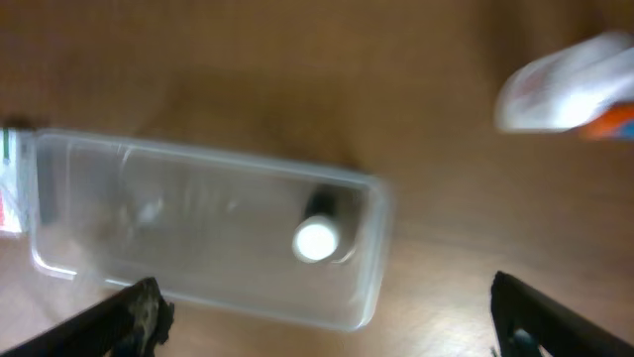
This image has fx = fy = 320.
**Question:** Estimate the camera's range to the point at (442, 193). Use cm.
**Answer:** 34.0 cm

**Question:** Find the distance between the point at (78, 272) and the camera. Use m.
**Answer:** 0.415 m

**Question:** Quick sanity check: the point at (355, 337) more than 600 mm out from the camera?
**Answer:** No

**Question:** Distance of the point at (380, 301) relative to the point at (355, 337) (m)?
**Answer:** 0.056 m

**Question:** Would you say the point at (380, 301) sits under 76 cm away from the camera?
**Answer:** Yes

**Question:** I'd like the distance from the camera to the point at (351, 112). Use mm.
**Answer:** 340 mm

